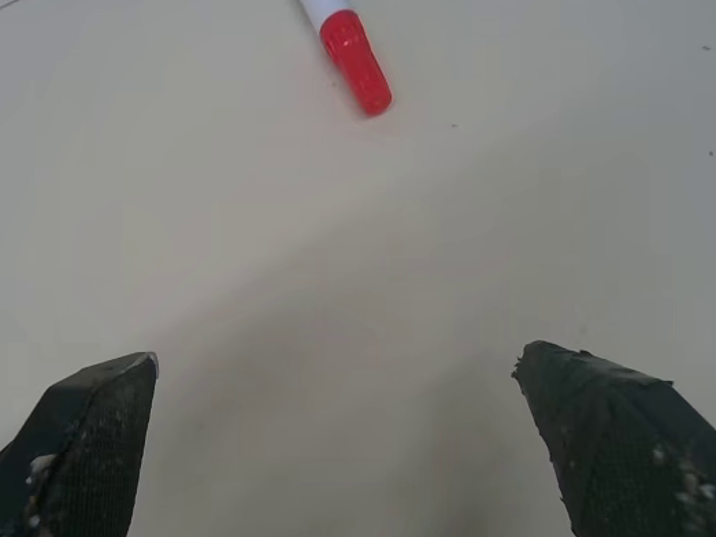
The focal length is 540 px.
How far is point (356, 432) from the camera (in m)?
0.127
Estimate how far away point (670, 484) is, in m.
0.063
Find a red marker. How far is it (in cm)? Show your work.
Location: (336, 22)
Endpoints: (330, 57), (367, 37)
Span in the image = √((367 − 330)² + (57 − 37)²) = 42 px
Actual span ≈ 1.2 cm
Depth = focal length × actual span ÷ span in the image = 540 × 1.2 ÷ 42 = 15.4 cm
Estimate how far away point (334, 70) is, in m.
0.171
